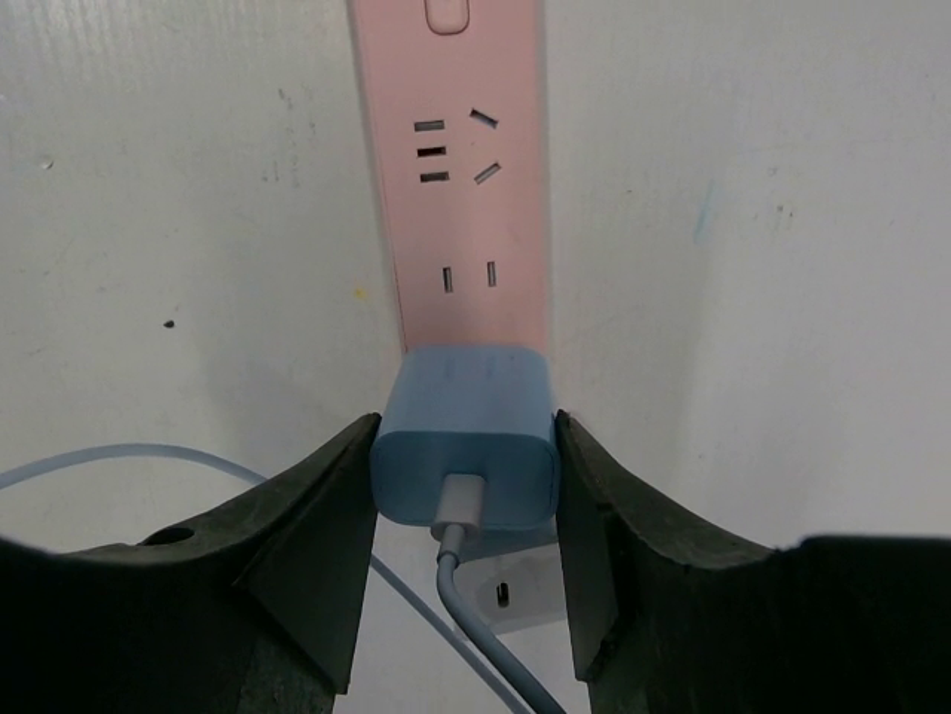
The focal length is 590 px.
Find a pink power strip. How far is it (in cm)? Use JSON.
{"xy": [450, 66], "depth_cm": 14.1}
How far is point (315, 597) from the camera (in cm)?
9.1
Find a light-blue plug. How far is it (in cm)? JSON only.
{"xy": [470, 408], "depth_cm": 13.2}
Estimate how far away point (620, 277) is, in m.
0.20
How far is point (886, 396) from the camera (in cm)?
25.3
